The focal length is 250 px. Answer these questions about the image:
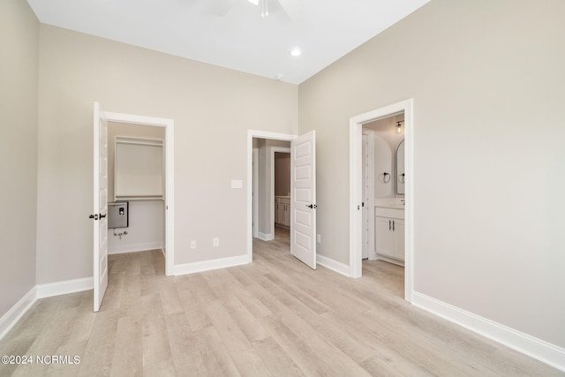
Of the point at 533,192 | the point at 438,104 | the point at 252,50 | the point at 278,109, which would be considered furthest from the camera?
the point at 278,109

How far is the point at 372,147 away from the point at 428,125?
1671 millimetres

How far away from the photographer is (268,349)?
6.11ft

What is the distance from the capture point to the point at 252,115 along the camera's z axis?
13.0 ft

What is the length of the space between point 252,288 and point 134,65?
3.16m

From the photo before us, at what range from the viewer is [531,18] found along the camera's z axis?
5.92 ft

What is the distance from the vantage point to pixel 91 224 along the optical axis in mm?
2973

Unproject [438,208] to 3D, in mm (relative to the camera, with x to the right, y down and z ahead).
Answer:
(1483, 193, 2365)

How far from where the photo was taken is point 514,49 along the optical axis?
188cm

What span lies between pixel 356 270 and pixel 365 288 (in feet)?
1.10

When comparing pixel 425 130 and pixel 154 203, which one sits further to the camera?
pixel 154 203

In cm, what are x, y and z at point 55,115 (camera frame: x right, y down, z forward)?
(-255, -82, 279)

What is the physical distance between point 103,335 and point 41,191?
5.92 feet

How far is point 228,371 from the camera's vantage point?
1645 millimetres

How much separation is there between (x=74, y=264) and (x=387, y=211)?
4.22 m

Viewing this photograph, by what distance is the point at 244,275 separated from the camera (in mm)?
3400

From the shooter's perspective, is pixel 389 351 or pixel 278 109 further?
pixel 278 109

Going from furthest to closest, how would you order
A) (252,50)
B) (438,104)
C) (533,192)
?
(252,50) > (438,104) > (533,192)

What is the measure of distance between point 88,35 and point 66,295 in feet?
9.87

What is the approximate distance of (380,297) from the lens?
8.89ft

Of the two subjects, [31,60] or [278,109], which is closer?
[31,60]

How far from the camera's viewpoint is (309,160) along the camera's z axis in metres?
3.71

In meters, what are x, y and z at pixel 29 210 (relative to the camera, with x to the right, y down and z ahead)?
(-2.57, 0.22, 2.53)
